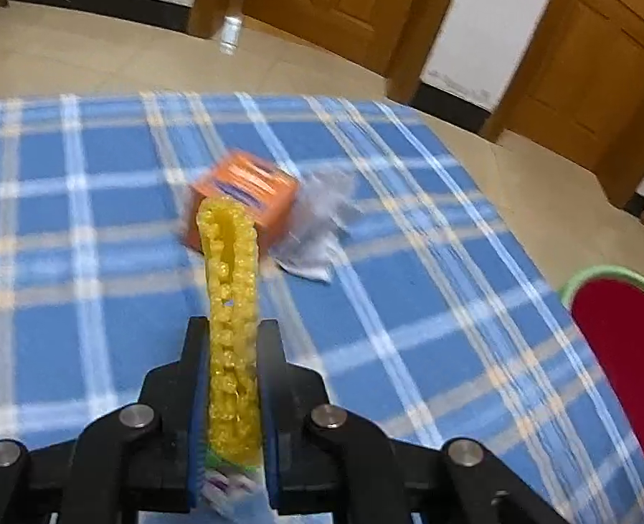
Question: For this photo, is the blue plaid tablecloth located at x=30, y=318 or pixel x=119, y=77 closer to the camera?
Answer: the blue plaid tablecloth located at x=30, y=318

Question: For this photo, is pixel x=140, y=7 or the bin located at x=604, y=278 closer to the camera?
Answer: the bin located at x=604, y=278

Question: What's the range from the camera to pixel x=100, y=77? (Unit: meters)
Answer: 1.256 meters

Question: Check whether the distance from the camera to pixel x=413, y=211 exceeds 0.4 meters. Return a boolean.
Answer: false

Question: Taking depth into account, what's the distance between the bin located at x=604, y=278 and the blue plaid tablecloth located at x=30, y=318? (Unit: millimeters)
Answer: 538 millimeters

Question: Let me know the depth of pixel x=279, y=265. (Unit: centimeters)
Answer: 26.1 centimeters

